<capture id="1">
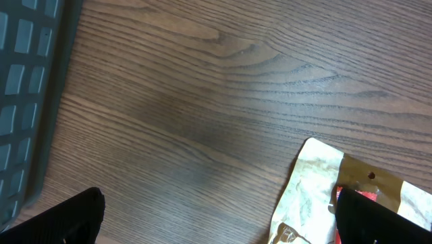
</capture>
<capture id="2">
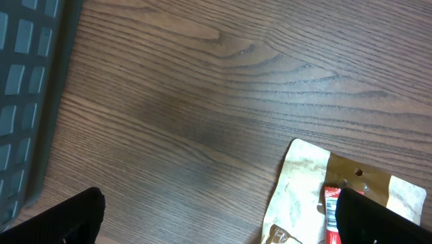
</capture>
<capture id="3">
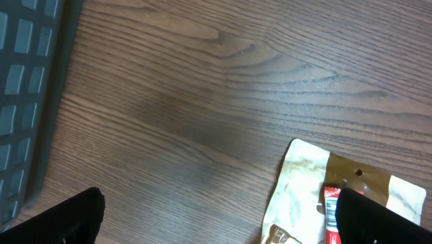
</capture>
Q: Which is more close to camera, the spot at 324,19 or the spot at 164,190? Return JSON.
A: {"value": "spot at 324,19"}
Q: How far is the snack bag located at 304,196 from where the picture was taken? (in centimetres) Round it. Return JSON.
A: {"value_cm": 24}
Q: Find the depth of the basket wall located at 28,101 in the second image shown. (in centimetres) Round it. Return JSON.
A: {"value_cm": 21}
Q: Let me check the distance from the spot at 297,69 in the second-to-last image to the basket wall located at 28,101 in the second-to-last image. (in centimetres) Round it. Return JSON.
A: {"value_cm": 27}
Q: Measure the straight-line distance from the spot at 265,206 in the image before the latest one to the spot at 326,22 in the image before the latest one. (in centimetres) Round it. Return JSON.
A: {"value_cm": 21}
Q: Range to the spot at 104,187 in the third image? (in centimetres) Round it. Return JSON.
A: {"value_cm": 27}
